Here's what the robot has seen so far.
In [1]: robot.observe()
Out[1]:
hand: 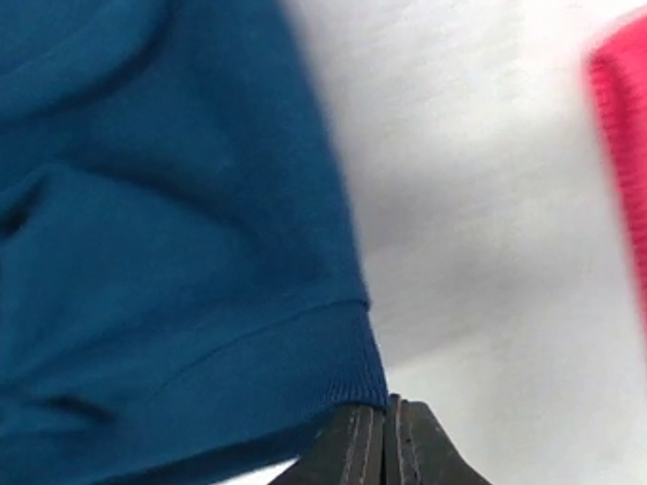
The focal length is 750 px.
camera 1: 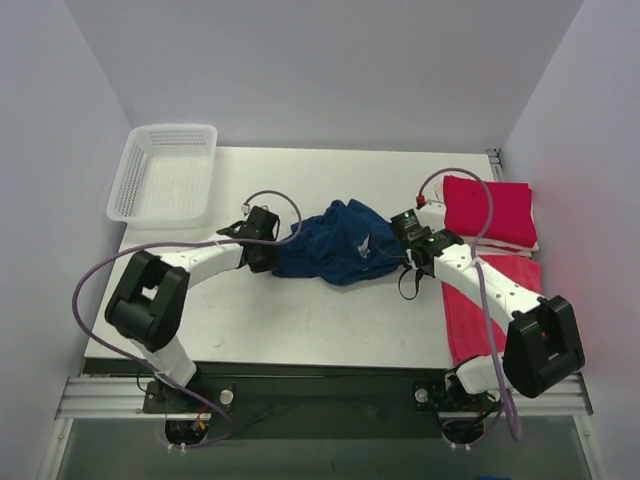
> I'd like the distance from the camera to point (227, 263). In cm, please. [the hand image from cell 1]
20.7 centimetres
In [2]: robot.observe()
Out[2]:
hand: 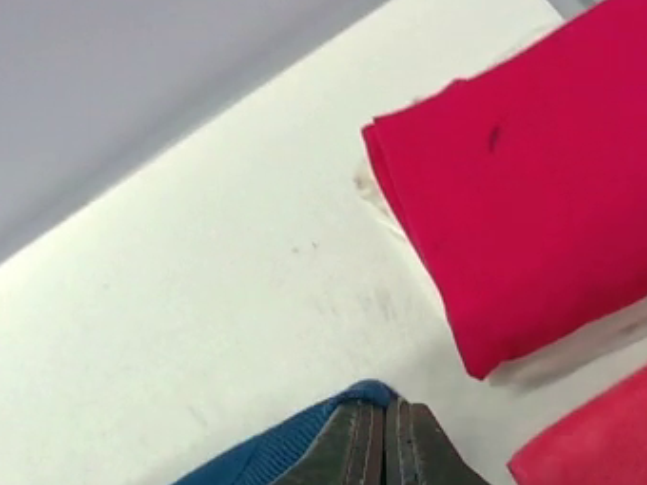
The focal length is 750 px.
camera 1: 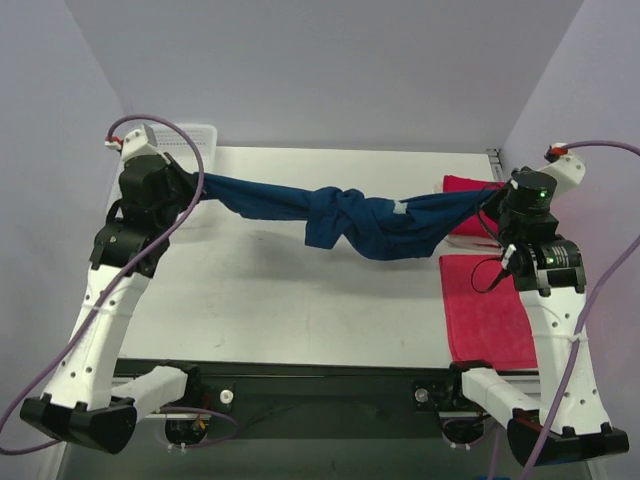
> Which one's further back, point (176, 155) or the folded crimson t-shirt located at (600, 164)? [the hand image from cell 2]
point (176, 155)
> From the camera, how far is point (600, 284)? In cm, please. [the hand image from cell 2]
41.9 centimetres
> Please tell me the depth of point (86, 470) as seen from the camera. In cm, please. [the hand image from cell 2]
58.9 centimetres
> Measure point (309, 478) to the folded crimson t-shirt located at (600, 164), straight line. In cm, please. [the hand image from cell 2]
40.8 centimetres
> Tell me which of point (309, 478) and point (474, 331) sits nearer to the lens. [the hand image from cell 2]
point (309, 478)
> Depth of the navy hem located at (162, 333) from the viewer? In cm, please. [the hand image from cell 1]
20.6 centimetres
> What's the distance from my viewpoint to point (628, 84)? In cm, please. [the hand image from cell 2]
47.1 centimetres
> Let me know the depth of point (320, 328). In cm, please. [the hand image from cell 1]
20.3 centimetres
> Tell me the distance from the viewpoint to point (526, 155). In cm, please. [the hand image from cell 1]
23.4 centimetres
